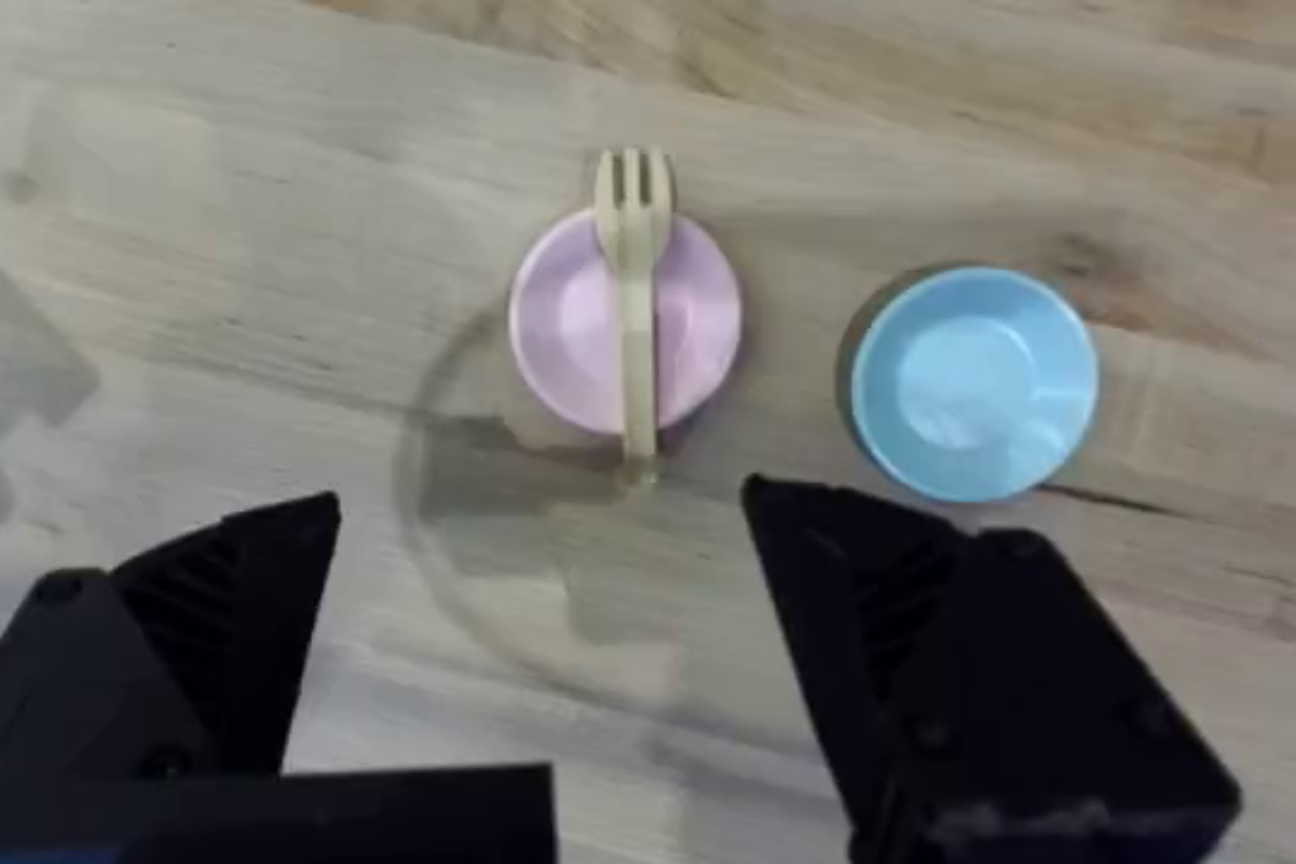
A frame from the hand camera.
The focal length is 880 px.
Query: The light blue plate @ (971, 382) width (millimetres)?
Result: 83 mm
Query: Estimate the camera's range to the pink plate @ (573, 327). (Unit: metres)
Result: 0.310 m
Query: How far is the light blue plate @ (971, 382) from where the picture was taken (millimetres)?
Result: 299 mm
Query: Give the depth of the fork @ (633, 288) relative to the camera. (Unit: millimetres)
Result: 304 mm
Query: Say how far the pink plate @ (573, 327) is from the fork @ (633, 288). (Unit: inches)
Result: 1.0 in
